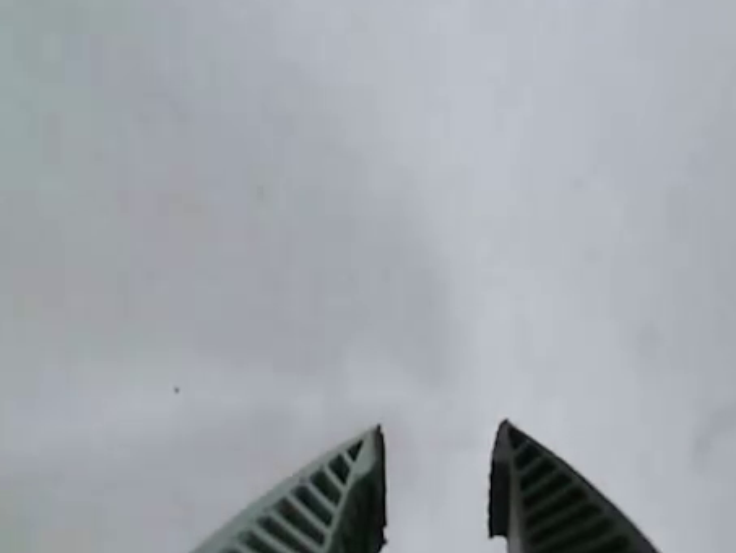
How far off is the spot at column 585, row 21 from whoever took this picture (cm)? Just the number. 13.4
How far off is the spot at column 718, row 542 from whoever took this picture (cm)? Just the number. 13.8
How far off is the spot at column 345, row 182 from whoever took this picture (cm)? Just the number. 13.6
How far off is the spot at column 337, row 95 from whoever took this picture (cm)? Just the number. 13.5
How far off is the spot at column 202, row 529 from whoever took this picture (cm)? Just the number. 14.0
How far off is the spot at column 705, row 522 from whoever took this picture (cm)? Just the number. 13.8
